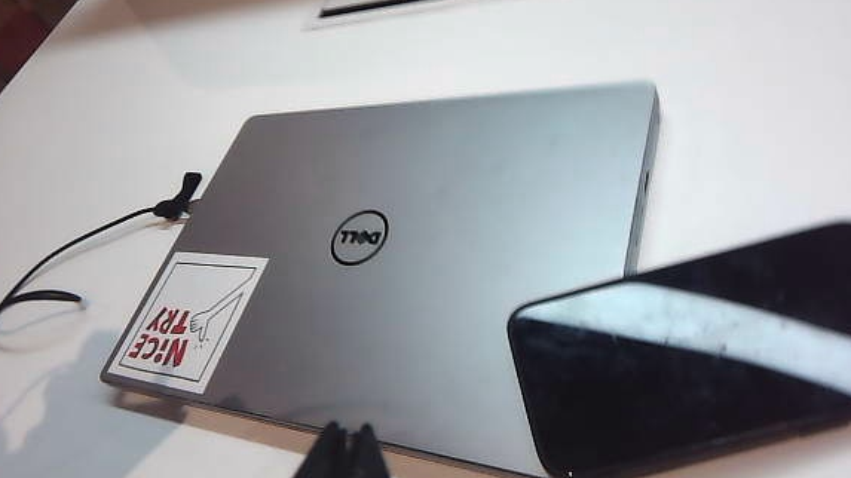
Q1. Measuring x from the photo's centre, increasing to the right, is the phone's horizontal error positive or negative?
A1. positive

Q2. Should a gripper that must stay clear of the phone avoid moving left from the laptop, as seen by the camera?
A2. no

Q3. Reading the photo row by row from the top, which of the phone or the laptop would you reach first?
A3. the laptop

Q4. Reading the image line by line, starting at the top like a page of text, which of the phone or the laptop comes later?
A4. the phone

